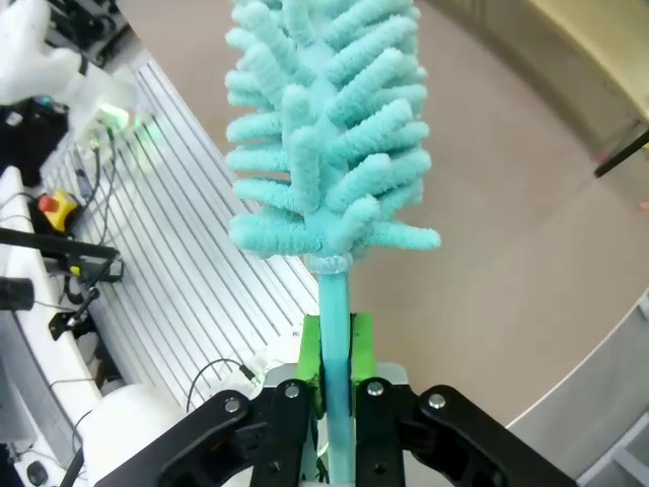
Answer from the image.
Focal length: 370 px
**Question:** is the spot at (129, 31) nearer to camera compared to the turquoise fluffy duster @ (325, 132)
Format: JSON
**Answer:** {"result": false}

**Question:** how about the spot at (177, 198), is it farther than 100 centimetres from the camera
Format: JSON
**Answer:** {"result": false}

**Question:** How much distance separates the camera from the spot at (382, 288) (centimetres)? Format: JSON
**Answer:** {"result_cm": 44.7}

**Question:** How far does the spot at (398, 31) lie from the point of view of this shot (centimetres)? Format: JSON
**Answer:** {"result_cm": 9.1}

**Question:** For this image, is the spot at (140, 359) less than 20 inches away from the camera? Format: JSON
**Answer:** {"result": false}

